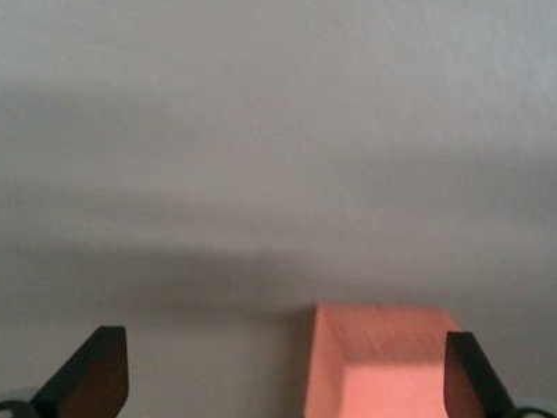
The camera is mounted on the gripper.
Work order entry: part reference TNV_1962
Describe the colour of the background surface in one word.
Grey
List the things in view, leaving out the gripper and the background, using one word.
Block
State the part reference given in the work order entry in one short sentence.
The part reference is TNV_1962.
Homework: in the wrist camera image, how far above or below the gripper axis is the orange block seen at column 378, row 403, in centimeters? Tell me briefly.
About 3.2 cm down.
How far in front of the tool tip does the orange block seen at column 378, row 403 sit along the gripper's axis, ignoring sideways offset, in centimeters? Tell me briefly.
Approximately 3.3 cm.
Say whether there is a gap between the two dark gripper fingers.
Yes, the two fingers are apart.
